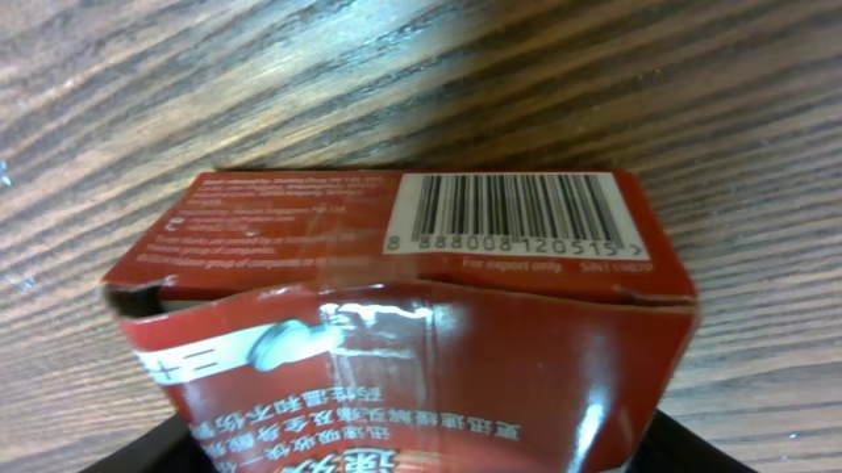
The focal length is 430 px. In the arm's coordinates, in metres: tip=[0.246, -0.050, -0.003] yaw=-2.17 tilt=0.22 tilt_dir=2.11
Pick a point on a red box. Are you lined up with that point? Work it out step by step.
Red box: pixel (387, 321)
Where the gripper would land: (419, 361)
Gap right in the picture ≈ -0.001 m
Gap up in the picture ≈ 0.046 m
Picture right, in the arm's axes = (cos(yaw), sin(yaw)) = (cos(-2.17), sin(-2.17)) = (-0.564, -0.826)
Picture up, in the arm's axes = (-sin(yaw), cos(yaw)) = (0.826, -0.564)
Move = gap right · picture right + gap up · picture up = -0.001 · (-0.564, -0.826) + 0.046 · (0.826, -0.564) = (0.039, -0.025) m
Target = tip + move = (0.246, -0.050) + (0.039, -0.025) = (0.285, -0.075) m
Distance to move = √(0.039² + (-0.025)²) = 0.046 m
Lined up (within 0.02 m)? 0.046 ≥ 0.02, so no
